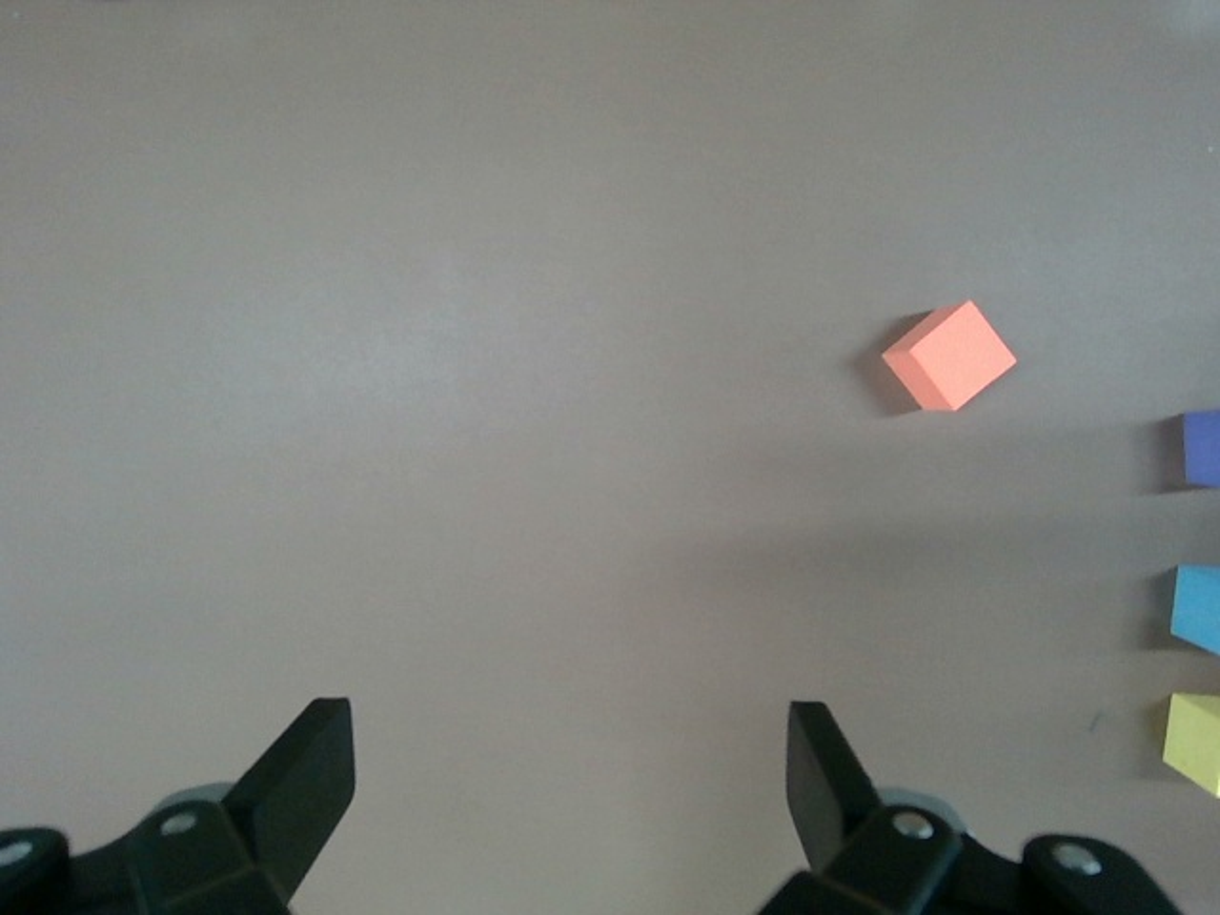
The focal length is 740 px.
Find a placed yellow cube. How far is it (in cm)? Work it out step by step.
Pixel: (1192, 734)
Endpoints: (1191, 694), (1191, 778)
Size in pixels = 778 - 694 = 84 px
Physical size: about 6.9 cm
Distance = focal length * physical size / size in pixels = 740 * 6.9 / 84 = 60.8 cm
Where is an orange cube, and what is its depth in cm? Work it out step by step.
Pixel: (950, 353)
Endpoints: (921, 321), (977, 393)
Size in pixels = sqrt((977 - 921)^2 + (393 - 321)^2) = 91 px
Physical size: about 7.2 cm
Distance = focal length * physical size / size in pixels = 740 * 7.2 / 91 = 58.5 cm
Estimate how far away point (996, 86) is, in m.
0.601
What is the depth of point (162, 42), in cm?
61.2
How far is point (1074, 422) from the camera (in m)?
0.626
